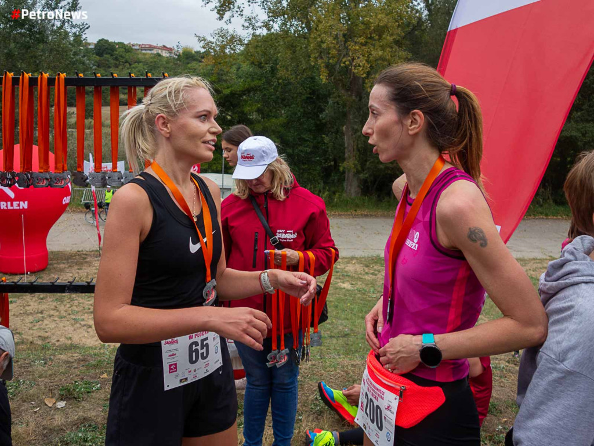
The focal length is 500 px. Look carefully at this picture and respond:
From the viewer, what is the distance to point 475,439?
6.00 ft

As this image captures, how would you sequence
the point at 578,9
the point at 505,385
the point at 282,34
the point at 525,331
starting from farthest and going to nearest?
the point at 282,34, the point at 505,385, the point at 578,9, the point at 525,331

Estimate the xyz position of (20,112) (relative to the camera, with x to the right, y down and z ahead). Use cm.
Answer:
(-213, -85, 389)

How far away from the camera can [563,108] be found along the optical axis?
3148 millimetres

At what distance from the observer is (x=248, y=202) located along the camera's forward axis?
332 cm

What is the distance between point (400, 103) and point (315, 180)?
20098 mm

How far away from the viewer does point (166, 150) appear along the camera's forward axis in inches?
82.2

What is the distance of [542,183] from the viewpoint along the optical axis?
1992 cm

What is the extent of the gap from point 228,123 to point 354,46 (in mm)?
7494

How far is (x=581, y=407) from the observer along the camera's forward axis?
136 centimetres

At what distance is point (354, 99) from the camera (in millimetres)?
18625

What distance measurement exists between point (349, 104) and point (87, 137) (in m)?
10.6

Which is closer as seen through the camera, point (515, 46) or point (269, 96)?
point (515, 46)

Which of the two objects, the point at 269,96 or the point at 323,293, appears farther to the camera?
the point at 269,96

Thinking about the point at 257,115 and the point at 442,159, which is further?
the point at 257,115

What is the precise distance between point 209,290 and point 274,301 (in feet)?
3.38

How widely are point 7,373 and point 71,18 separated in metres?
24.4

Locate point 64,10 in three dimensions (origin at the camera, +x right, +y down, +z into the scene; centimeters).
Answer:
(-1004, -914, 2173)

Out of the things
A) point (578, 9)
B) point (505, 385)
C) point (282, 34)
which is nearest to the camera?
point (578, 9)

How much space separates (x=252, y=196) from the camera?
3.33 metres

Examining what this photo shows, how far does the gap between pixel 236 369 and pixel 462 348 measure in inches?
107

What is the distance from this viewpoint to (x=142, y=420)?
1.97 meters

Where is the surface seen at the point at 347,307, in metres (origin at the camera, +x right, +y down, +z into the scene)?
(0.73, 1.21, 7.25)
